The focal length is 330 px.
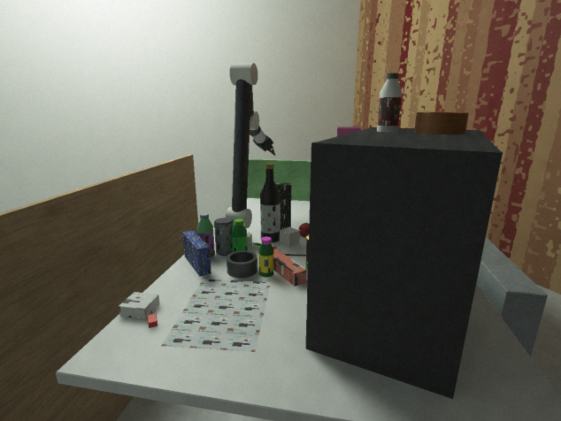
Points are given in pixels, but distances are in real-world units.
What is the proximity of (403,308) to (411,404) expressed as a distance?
0.170 meters

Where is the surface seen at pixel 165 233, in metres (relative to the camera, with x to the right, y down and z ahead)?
(-0.577, 0.117, 1.653)

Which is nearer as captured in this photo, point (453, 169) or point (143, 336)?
point (453, 169)

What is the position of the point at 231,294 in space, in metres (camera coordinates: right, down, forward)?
(-0.139, 0.236, 0.933)

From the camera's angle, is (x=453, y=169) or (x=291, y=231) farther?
(x=291, y=231)

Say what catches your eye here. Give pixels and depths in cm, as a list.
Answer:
- box (139, 305): 82.7 cm
- bottle (239, 236): 112.6 cm

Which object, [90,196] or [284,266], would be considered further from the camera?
[90,196]

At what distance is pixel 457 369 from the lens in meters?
0.581

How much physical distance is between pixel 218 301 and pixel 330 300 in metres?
0.366

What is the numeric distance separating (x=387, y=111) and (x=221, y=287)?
0.657 m

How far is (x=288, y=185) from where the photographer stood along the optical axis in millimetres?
1352

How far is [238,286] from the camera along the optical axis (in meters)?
0.974

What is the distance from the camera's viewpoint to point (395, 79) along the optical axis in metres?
0.813

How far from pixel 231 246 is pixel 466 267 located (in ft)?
2.621

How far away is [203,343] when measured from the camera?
0.739 m

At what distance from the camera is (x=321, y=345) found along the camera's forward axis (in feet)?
2.299

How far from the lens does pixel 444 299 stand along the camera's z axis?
0.558 meters

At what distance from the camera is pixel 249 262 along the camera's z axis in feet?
3.337
